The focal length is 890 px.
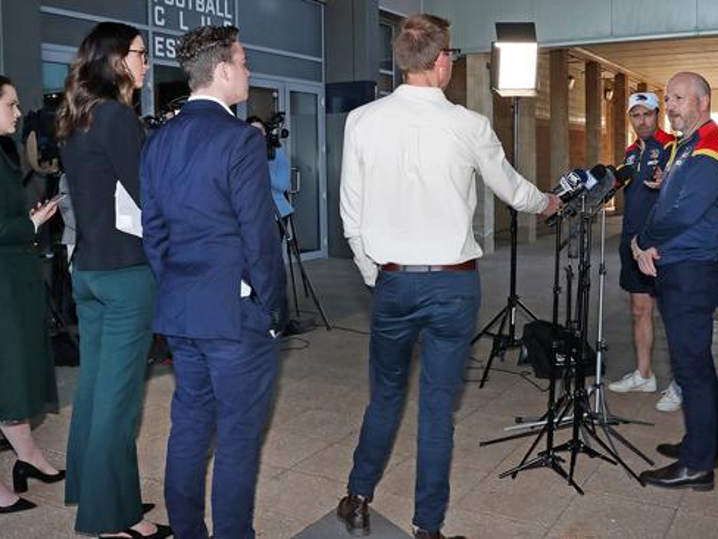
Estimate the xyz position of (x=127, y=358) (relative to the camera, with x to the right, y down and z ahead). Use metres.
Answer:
(-0.77, 0.30, 2.93)

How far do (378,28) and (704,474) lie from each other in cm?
920

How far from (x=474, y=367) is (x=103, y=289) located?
130 inches

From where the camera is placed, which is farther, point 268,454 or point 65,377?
point 65,377

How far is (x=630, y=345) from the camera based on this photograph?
6.42 metres

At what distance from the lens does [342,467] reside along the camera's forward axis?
12.7 ft

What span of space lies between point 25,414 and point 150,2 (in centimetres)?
663

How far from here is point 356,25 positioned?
1139 centimetres

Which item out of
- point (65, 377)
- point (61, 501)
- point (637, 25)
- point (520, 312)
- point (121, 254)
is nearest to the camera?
point (121, 254)

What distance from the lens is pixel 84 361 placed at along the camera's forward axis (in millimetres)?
3084

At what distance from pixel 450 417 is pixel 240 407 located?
2.41 feet

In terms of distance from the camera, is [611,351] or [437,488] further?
[611,351]

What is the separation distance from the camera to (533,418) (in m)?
4.53

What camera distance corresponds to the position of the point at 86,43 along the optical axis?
2.84 m

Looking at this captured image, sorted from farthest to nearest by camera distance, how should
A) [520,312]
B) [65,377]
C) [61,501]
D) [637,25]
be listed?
[637,25]
[520,312]
[65,377]
[61,501]

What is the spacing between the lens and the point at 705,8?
1120 cm

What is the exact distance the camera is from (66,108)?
283cm

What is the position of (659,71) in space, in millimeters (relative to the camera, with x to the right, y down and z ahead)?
(7320, -4815, 21718)

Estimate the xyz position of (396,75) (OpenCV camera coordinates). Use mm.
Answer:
(530, -2737, 12565)

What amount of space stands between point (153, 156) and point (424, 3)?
10.9 metres

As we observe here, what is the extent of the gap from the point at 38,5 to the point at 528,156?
894 cm

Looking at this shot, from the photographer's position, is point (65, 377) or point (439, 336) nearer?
point (439, 336)

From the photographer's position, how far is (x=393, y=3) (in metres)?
12.1
